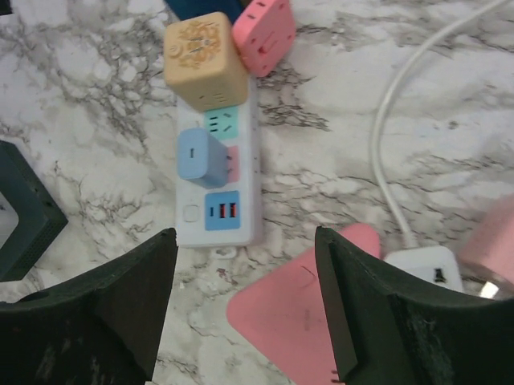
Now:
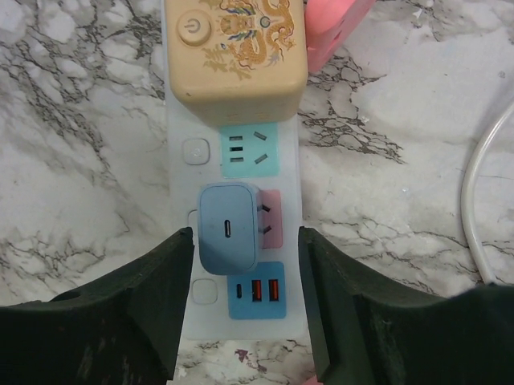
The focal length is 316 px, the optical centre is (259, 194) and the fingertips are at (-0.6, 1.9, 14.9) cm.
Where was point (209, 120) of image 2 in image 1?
[193, 104]
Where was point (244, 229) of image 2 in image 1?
[200, 152]
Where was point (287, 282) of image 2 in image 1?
[241, 204]
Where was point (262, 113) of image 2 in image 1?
[217, 94]
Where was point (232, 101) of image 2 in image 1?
[192, 83]
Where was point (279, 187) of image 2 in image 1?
[237, 144]
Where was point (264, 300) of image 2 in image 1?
[227, 217]
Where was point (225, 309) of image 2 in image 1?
[203, 223]
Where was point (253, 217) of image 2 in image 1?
[205, 146]
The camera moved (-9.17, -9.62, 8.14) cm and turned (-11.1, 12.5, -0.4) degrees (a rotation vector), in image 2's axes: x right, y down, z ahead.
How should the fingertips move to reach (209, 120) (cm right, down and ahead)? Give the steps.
Match in image 1: (193, 104)
Lens distortion: small
With the camera's turn undone = (193, 104) rotated by (11.1, -12.5, 0.4) degrees = (108, 22)
Disparity in x = 108 - 209 = -101 px
Pixels from centre = 108 - 259 = -151 px
Depth = (focal length × move right - pixels from centre × move ahead) / disparity = (316 × (-9.17) - (-151) × 8.14) / (-101) = (-2897.72 - (-1229.14)) / (-101) = -1668.58 / (-101) = 16.5 cm
Right of the camera = (x - centre x) × depth / focal length = (209 - 259) × 16.5 / 316 = -2.6 cm
Down from the camera = (y - centre y) × depth / focal length = (120 - 194) × 16.5 / 316 = -3.9 cm
Offset = (right, down, depth) - fingertips = (-2.6, -3.9, 16.5) - (-0.6, 1.9, 14.9) = (-2.0, -5.8, 1.6) cm
Between the fingers? no
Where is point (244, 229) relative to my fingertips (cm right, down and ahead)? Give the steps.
Match in image 1: (200, 152)
Lens distortion: small
With the camera's turn undone = (200, 152) rotated by (11.1, -12.5, 0.4) degrees = (120, 81)
Disparity in y = 81 - 229 = -148 px
Pixels from centre = 81 - 194 = -113 px
Depth = (focal length × move down - pixels from centre × move ahead) / disparity = (316 × (-9.62) - (-113) × 8.14) / (-148) = (-3039.92 - (-919.82)) / (-148) = -2120.1 / (-148) = 14.3 cm
Right of the camera = (x - centre x) × depth / focal length = (244 - 259) × 14.3 / 316 = -0.7 cm
Down from the camera = (y - centre y) × depth / focal length = (229 - 194) × 14.3 / 316 = 1.6 cm
Offset = (right, down, depth) - fingertips = (-0.7, 1.6, 14.3) - (-0.6, 1.9, 14.9) = (-0.1, -0.3, -0.6) cm
Between the fingers? yes
